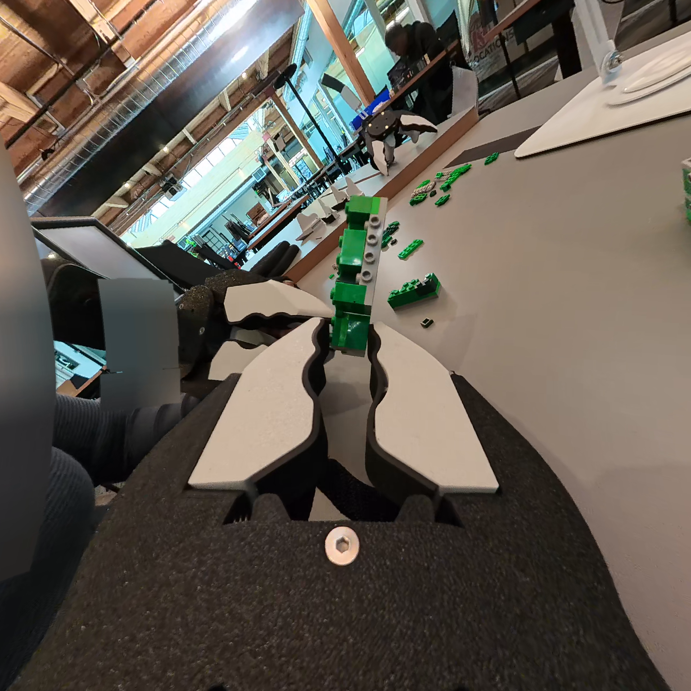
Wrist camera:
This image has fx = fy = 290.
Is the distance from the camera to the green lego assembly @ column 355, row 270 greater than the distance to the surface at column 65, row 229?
no
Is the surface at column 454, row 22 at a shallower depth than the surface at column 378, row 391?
no
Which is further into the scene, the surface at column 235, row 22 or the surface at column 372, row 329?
the surface at column 235, row 22
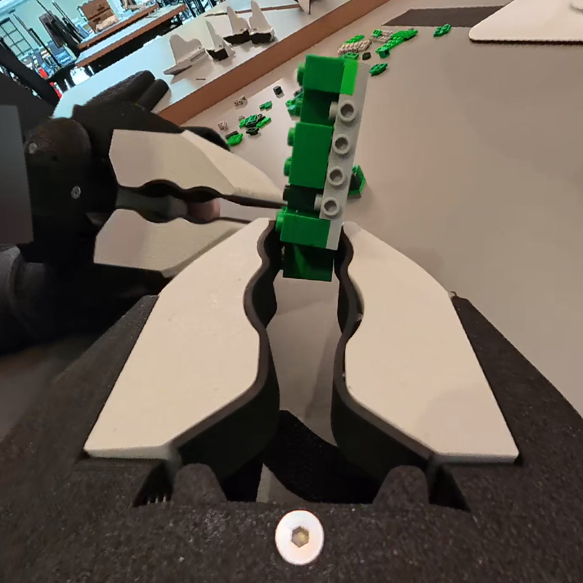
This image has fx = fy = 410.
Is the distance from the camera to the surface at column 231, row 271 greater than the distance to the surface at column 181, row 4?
no
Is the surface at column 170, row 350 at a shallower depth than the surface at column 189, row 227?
yes
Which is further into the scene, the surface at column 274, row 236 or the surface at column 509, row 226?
the surface at column 509, row 226
